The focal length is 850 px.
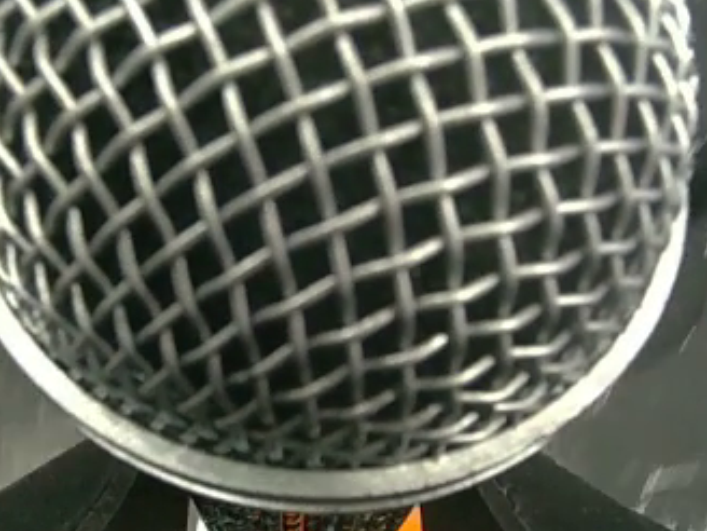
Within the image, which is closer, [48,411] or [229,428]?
[229,428]

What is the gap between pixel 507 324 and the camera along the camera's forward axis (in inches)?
2.57

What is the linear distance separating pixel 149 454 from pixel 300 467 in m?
0.013

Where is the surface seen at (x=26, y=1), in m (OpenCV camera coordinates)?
(-0.025, -0.020, 0.063)

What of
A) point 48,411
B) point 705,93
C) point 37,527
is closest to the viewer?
point 37,527

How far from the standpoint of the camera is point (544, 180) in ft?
0.203

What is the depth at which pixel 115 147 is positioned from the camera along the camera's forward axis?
6.0cm

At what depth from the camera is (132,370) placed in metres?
0.067

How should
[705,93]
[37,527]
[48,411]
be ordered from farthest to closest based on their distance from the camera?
[705,93] > [48,411] > [37,527]

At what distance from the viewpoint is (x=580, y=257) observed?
0.066 m

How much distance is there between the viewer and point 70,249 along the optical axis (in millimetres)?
64

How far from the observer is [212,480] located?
7.3cm

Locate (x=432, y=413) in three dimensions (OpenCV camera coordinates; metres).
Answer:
(0.006, 0.012, 0.069)

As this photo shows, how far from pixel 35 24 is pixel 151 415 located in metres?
0.032

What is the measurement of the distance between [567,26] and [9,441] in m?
0.410

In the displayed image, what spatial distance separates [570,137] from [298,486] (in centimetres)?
3.7

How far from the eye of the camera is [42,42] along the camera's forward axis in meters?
0.062

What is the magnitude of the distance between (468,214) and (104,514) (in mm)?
49

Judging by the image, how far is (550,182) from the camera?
0.204 feet

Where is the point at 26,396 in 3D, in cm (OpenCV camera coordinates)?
(-16.5, 6.6, 41.8)

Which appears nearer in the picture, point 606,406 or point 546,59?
point 546,59

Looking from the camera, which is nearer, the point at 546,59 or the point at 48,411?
the point at 546,59
